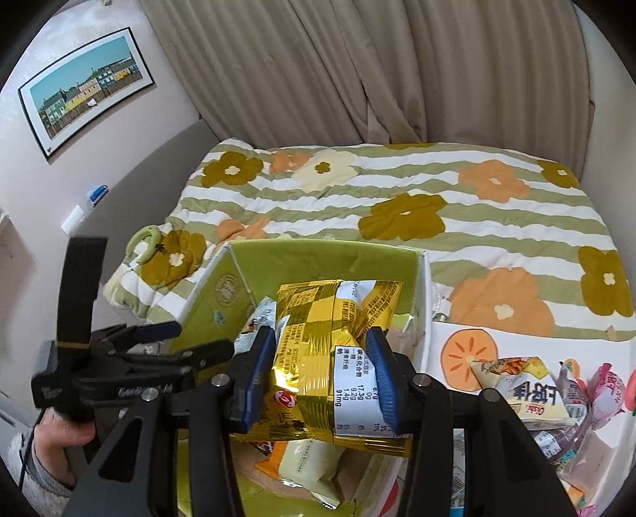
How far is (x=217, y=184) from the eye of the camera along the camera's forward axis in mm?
1047

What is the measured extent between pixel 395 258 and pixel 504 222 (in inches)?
24.80

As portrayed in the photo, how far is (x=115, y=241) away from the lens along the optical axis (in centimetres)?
89.0

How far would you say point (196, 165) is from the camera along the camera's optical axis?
4.063 ft

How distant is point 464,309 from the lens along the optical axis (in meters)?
0.499

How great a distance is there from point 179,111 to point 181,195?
0.601 meters

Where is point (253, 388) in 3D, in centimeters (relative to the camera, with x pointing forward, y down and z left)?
(7.6, 4.1, 2.3)

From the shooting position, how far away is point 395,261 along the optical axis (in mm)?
254

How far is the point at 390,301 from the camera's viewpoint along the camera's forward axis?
13.8 centimetres

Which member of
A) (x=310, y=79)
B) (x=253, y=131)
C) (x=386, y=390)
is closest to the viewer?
(x=386, y=390)

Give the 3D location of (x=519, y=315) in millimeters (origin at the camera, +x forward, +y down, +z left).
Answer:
(429, 104, -482)

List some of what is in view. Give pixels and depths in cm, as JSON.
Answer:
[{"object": "gold packet", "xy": [330, 358], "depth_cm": 9.9}, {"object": "white tray", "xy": [517, 342], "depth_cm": 24.5}, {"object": "green box", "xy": [318, 255], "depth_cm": 29.3}]

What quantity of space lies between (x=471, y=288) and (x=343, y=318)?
54.4 centimetres

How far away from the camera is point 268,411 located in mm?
94

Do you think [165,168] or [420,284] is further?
[165,168]

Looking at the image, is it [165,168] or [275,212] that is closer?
[275,212]

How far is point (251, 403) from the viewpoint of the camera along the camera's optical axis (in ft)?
0.231
